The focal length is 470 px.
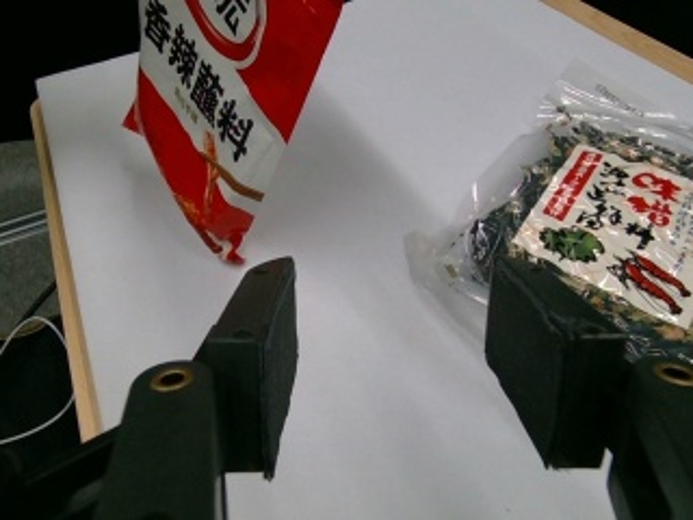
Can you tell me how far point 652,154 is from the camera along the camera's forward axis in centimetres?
32.3

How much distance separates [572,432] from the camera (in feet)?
0.239

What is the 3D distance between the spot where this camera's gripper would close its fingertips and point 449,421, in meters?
0.142

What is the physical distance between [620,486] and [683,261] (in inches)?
9.93

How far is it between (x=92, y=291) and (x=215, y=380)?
0.835 feet

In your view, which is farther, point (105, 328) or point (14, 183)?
point (14, 183)

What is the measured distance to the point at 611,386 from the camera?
0.230ft

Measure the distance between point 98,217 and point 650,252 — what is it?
1.155 feet

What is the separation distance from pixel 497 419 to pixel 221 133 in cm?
20.3

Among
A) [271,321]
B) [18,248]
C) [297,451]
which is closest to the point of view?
[271,321]

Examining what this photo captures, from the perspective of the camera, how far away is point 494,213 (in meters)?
0.288

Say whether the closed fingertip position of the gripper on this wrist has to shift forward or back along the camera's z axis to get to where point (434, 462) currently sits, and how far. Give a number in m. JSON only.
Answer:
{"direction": "forward", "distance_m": 0.105}

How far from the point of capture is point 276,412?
0.079 meters

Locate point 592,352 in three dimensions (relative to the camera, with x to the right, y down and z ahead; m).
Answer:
(0.036, 0.014, 0.068)

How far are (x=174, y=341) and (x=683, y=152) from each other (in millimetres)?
358

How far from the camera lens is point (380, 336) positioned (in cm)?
25.9

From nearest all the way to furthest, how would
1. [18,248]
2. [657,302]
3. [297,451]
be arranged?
[297,451] → [657,302] → [18,248]

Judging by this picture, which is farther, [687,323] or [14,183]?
[14,183]

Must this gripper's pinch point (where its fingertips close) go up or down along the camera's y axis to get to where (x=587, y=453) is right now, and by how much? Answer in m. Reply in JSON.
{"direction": "down", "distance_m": 0.022}

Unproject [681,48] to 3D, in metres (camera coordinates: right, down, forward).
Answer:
(0.984, -0.621, 1.361)

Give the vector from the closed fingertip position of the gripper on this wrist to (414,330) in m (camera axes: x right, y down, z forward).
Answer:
(0.028, 0.030, 0.148)

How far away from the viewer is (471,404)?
0.234 metres

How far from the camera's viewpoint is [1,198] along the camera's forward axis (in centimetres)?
132.8

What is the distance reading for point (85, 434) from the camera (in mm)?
238

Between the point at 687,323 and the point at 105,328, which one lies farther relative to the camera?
the point at 105,328

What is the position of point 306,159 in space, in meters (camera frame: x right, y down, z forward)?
(-0.030, -0.075, 0.353)

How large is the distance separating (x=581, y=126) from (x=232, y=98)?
0.846 feet
